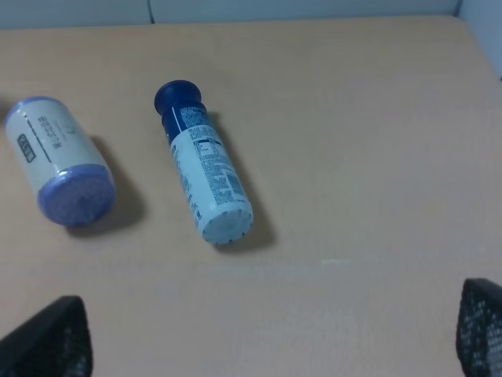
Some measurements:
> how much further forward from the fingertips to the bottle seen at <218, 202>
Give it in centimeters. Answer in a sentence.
The fingertips would draw even with the bottle seen at <218, 202> after a forward move of 26.1 cm.
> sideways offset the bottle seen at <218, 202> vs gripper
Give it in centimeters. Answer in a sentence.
I need to move sideways to line up with the bottle seen at <218, 202>, and the move is 2.3 cm left.
